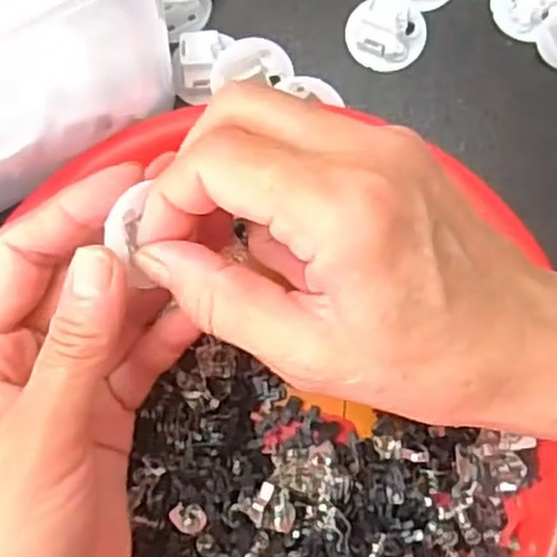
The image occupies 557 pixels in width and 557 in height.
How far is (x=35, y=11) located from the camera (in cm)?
17.1

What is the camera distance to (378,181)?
179 millimetres

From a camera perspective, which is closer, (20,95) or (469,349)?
(469,349)

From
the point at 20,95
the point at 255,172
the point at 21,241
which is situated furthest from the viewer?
the point at 20,95

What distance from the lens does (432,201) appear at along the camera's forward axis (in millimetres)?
192

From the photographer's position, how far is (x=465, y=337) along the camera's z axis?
19.5 cm

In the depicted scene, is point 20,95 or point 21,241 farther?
point 20,95

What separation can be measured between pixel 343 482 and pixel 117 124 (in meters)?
0.156

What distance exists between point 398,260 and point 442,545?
0.438 ft

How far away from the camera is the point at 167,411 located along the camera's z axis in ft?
0.923

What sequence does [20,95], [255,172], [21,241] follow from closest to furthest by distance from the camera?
[255,172] < [21,241] < [20,95]

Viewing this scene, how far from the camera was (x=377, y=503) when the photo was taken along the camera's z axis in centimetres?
26.9

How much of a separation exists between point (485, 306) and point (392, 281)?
0.103 feet

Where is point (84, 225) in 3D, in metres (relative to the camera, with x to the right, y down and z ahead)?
(-0.058, -0.016, 0.229)

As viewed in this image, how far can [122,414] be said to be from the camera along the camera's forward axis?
25.7 centimetres

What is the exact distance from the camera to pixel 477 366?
19.6cm

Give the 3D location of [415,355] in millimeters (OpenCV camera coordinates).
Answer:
(36, 20, 195)

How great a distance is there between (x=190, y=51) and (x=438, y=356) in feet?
0.561

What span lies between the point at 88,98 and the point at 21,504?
5.53 inches

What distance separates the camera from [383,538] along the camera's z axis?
0.265 m

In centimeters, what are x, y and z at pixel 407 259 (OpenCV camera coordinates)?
(3.2, -0.5, 18.5)

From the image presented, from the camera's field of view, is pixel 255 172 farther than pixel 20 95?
No

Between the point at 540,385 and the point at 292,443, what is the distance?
108mm
